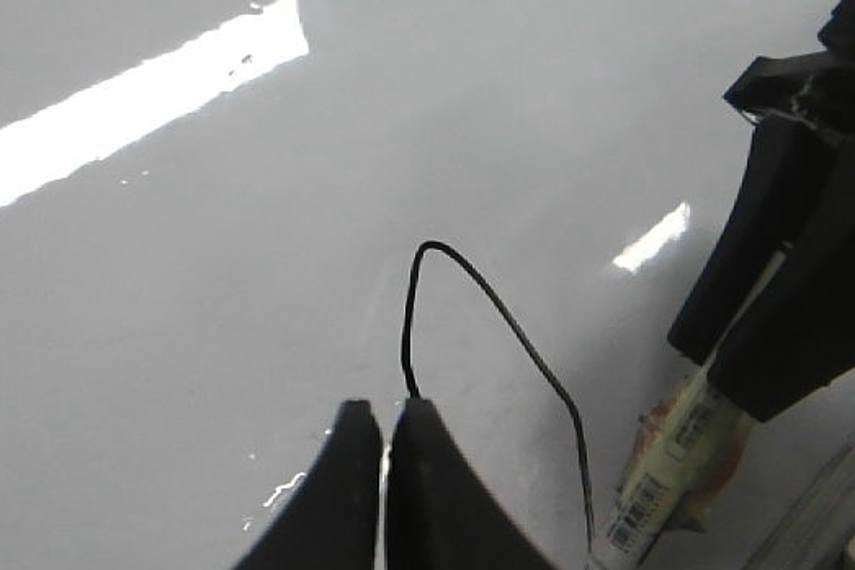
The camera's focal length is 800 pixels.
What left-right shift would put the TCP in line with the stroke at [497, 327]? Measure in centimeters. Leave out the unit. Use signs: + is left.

-4.1

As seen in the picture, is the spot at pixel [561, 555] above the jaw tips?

no

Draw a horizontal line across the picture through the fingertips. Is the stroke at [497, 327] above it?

yes

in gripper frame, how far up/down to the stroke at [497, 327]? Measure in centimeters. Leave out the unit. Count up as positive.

-5.5

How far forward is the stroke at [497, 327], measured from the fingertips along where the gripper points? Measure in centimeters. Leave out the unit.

14.6

